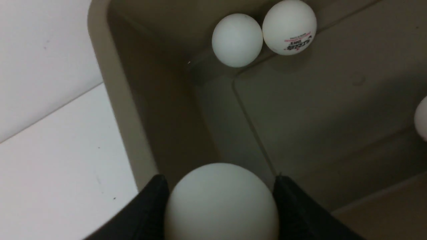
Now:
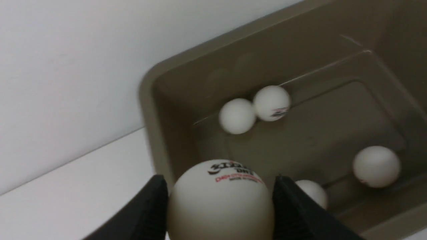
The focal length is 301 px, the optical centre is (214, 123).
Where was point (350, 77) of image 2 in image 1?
out of view
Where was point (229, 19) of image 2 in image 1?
out of view
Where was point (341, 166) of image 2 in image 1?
[396, 119]
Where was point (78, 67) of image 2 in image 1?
out of view
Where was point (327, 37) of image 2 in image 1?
out of view
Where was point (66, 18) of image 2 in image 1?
out of view
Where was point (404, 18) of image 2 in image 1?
out of view
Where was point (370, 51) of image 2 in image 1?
out of view
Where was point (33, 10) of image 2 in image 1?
out of view
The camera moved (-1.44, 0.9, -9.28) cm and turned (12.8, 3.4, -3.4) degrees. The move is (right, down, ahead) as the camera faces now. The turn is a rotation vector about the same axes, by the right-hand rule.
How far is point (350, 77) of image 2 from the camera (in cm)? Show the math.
In image 1: out of view, so can't triangulate
Depth ≈ 36.1 cm
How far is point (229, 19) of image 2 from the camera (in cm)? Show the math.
In image 1: out of view, so can't triangulate
Depth ≈ 28.9 cm
